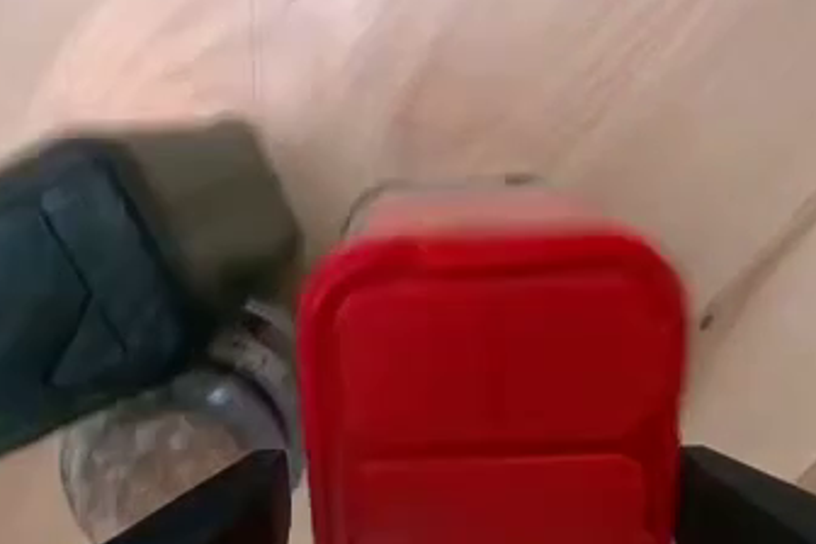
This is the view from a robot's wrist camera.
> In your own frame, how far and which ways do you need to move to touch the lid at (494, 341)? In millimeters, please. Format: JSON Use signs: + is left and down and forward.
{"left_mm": -2, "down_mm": -25, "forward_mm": -9}
